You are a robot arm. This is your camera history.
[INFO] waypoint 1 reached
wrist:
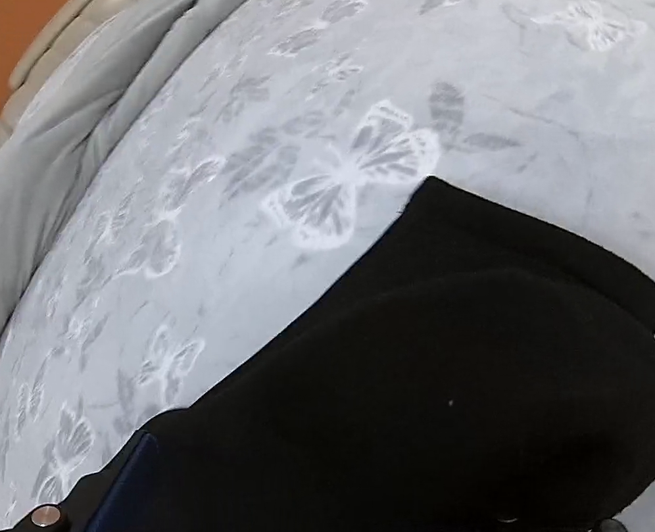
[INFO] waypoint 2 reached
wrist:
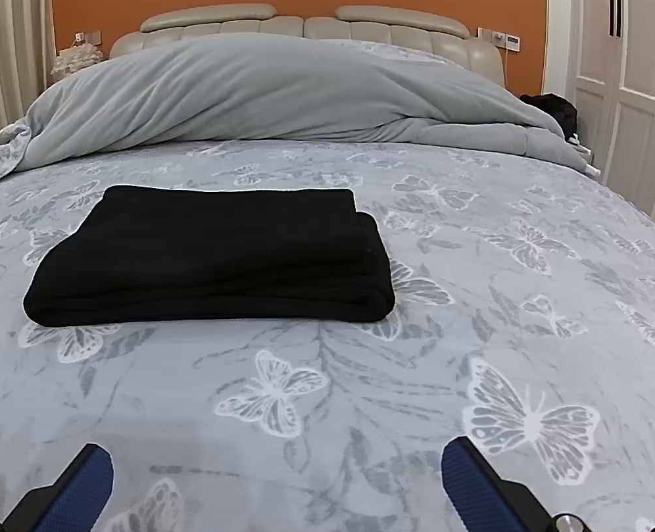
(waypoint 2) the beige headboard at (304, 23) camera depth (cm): 162.0
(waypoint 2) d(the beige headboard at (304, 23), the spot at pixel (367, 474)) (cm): 188.5
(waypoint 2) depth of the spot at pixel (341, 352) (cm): 28.6
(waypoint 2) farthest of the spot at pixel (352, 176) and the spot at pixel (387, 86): spot at pixel (387, 86)
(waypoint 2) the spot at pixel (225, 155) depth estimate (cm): 80.0
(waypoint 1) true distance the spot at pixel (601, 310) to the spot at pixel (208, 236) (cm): 26.2
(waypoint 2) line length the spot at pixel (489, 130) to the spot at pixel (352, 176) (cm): 57.7
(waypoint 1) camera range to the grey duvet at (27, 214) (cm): 68.8
